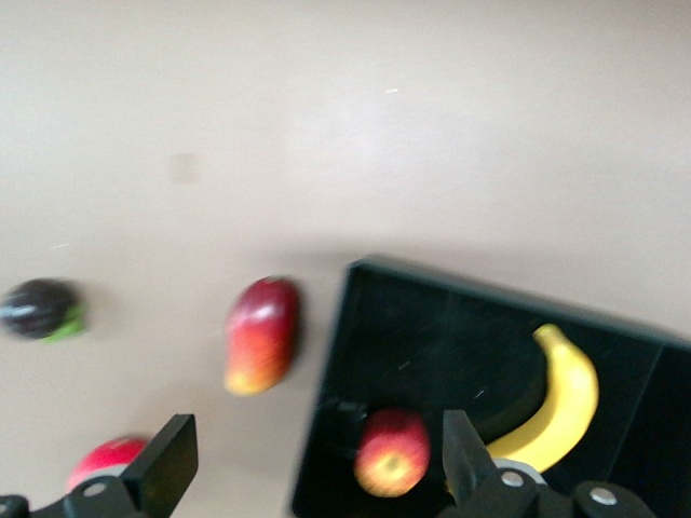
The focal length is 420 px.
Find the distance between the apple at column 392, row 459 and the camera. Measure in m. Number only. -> 0.39
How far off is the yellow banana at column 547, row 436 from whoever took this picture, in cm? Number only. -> 38
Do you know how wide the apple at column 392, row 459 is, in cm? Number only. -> 7
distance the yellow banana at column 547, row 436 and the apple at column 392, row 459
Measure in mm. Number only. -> 144
